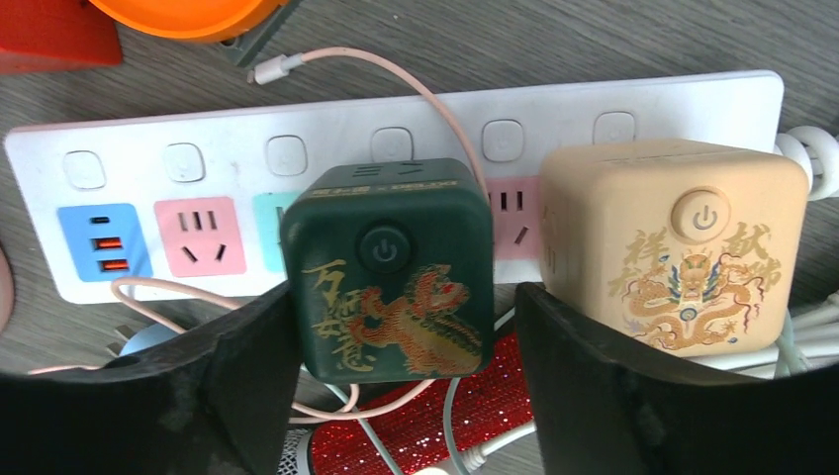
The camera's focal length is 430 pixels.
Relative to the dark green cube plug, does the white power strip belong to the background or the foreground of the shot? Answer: the background
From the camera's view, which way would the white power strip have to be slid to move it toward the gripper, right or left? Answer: right
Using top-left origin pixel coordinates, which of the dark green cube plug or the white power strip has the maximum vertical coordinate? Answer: the dark green cube plug
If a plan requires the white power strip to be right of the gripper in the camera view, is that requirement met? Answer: no
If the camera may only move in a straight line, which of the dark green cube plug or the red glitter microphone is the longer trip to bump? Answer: the red glitter microphone
